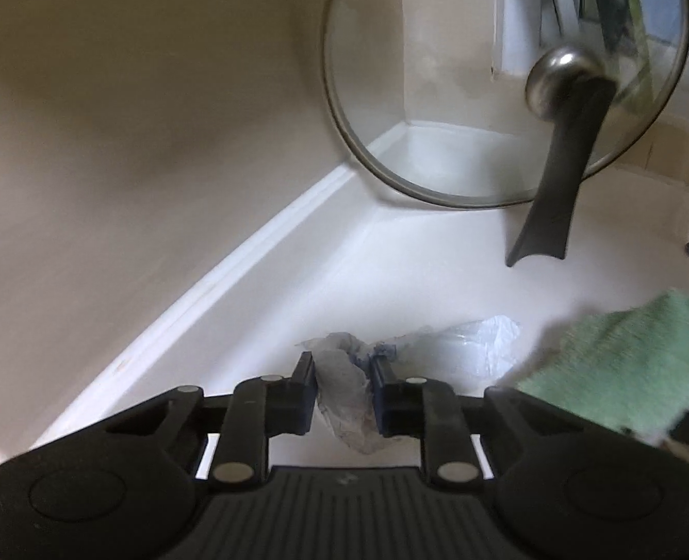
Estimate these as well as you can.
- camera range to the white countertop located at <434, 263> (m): 0.288
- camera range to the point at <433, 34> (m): 0.343
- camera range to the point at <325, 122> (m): 0.252
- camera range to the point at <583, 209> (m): 0.346
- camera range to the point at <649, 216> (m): 0.319
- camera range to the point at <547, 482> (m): 0.053
